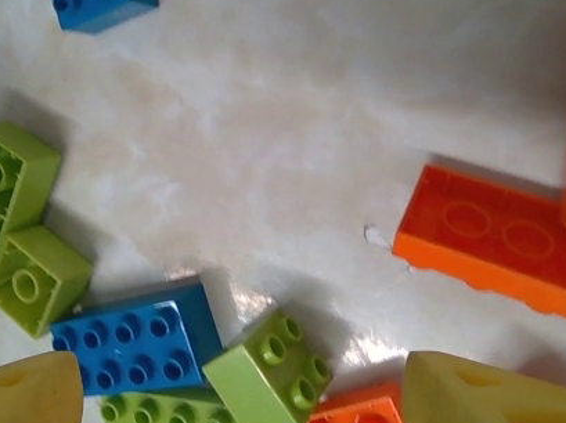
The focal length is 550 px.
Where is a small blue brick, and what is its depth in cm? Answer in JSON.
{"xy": [141, 343], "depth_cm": 19.9}
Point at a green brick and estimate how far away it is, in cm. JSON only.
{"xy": [270, 380], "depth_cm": 16.6}
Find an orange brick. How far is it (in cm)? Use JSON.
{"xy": [494, 237], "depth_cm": 14.1}
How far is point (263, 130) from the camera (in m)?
0.189
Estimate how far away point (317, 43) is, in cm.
17.7
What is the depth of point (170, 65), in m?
0.201
